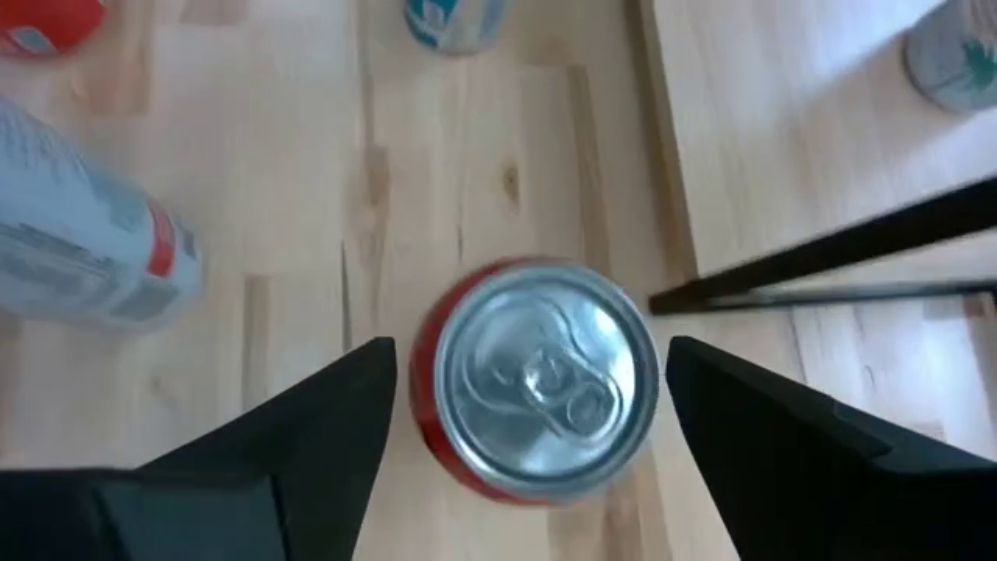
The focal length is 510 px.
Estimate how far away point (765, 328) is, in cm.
26.1
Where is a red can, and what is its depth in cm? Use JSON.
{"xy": [47, 25], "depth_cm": 21.5}
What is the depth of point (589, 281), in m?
0.125
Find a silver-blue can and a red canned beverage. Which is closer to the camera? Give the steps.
Silver-blue can: pixel (455, 25), depth: about 24.1 cm
Red canned beverage: pixel (535, 371), depth: about 11.7 cm
Depths: 11.7 < 24.1
Answer: red canned beverage
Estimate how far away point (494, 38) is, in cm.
26.7
